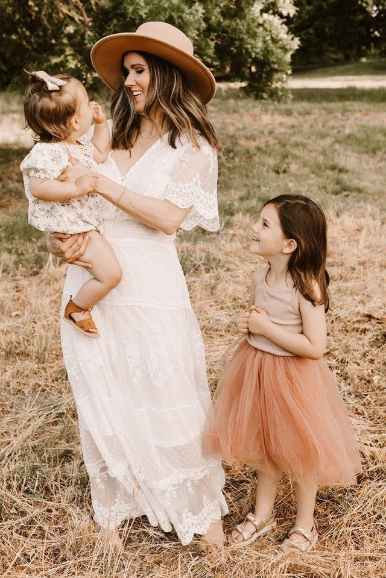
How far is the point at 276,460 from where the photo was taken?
2537 millimetres

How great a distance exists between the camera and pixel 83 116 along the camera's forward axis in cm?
240

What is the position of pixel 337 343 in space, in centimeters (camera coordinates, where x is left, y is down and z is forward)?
(-106, 40, 434)

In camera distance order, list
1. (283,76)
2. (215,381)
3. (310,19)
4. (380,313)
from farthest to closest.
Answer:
(310,19)
(283,76)
(380,313)
(215,381)

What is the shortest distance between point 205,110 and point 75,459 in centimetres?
198

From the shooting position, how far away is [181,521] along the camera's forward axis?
2.65m

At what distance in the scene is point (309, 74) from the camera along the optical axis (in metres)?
28.1

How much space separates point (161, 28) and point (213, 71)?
24.7ft

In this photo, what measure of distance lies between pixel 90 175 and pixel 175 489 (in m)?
1.40

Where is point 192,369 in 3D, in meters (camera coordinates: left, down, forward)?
(0.00, 0.36, 2.63)

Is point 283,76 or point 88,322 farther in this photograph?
point 283,76

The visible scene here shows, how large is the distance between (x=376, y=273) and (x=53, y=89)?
3934 millimetres

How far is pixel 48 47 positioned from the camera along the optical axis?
9.23m

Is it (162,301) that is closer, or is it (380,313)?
(162,301)

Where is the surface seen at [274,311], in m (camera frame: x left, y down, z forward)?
(-0.35, 0.09, 2.52)

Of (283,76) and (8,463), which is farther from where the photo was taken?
(283,76)

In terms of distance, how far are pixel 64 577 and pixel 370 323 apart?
2980mm

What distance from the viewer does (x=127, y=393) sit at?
2549mm

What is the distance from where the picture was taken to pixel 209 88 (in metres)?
2.62

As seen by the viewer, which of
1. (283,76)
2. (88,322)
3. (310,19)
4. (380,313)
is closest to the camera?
(88,322)

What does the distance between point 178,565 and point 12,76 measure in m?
8.69

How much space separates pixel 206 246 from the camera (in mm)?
6277

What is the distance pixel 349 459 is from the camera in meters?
2.62
